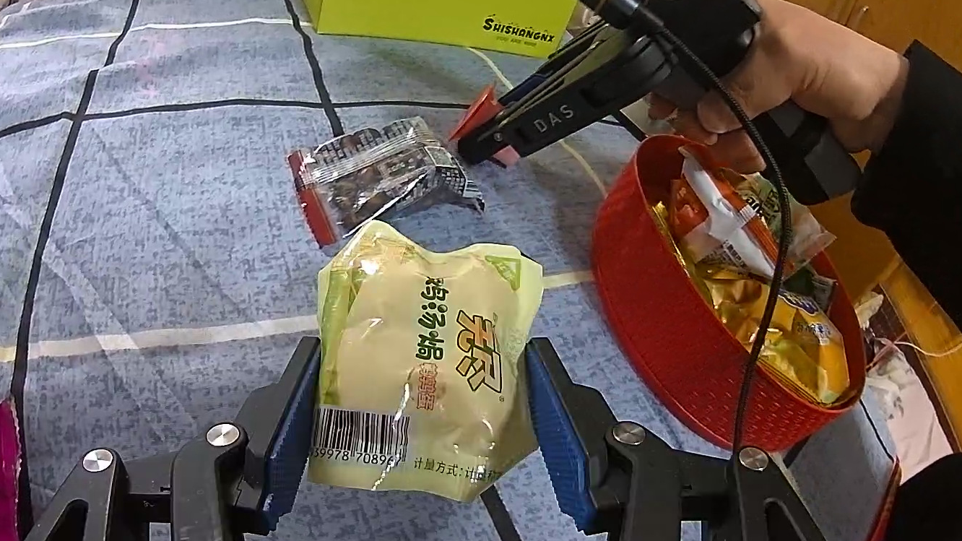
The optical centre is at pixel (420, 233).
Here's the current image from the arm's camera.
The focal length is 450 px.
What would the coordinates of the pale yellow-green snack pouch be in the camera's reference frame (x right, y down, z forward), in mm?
[1, 24, 104]
